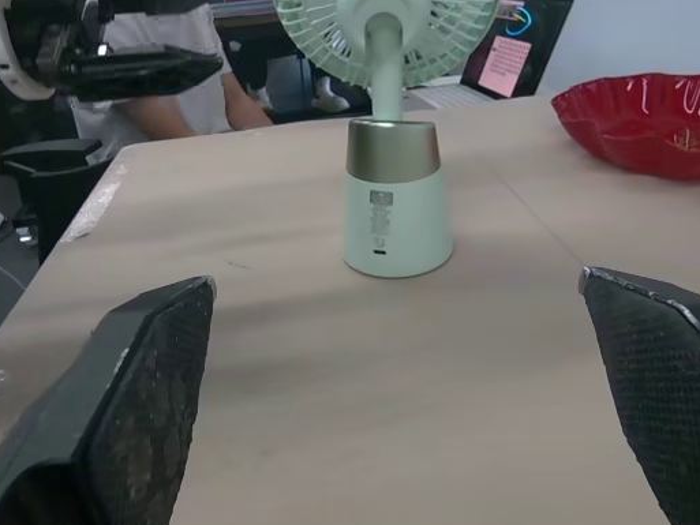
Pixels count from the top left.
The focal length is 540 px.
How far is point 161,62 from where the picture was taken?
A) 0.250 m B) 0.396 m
A) 0.250 m
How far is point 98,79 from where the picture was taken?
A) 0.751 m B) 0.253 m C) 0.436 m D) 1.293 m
B) 0.253 m
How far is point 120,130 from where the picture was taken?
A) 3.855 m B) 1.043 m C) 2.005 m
B) 1.043 m
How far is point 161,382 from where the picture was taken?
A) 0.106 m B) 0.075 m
B) 0.075 m
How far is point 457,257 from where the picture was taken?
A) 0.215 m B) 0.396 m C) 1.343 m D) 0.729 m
B) 0.396 m
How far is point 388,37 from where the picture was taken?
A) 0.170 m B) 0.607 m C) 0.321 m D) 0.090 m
C) 0.321 m
